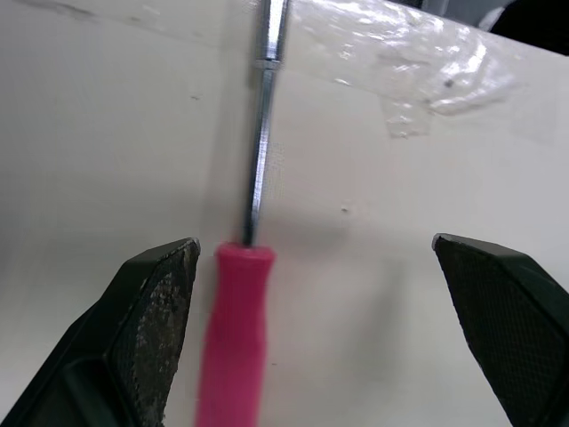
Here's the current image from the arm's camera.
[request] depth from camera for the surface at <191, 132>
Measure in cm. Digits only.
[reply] 10
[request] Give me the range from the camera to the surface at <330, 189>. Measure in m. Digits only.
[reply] 0.11
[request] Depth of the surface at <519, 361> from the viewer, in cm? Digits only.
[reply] 7
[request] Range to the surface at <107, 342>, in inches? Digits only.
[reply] 2
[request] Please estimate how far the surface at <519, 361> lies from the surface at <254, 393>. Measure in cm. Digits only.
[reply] 8
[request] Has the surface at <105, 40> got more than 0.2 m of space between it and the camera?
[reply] No
